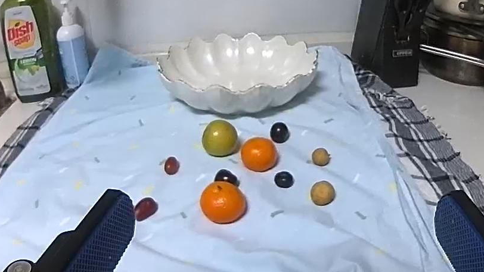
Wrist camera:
**Question:** Tell me whether the green dish-soap bottle at pixel x=26, y=9 needs to go down or up in the image to reach the scattered fruit at pixel x=221, y=200.
**Answer:** down

**Question:** Relative to the photo, should the white scalloped bowl at pixel x=248, y=74 be pushed down or up so it arrives at the scattered fruit at pixel x=221, y=200?
**Answer:** down

**Question:** So the gripper opens to 4.2 in. Is the scattered fruit at pixel x=221, y=200 too wide for it?
**Answer:** Nope.

**Question:** If the robot picked up the scattered fruit at pixel x=221, y=200, would it need to carry it left or right to reach the green dish-soap bottle at pixel x=26, y=9?
**Answer:** left

**Question:** Moving the green dish-soap bottle at pixel x=26, y=9 horizontally to reach the white scalloped bowl at pixel x=248, y=74: right or left?
**Answer:** right

**Question:** Moving the green dish-soap bottle at pixel x=26, y=9 so it sits at the scattered fruit at pixel x=221, y=200: farther from the camera, or closer to the camera?
**Answer:** closer

**Question:** The scattered fruit at pixel x=221, y=200 is the target. Does the white scalloped bowl at pixel x=248, y=74 need to go farther from the camera or closer to it to reach it? Answer with one word.
**Answer:** closer

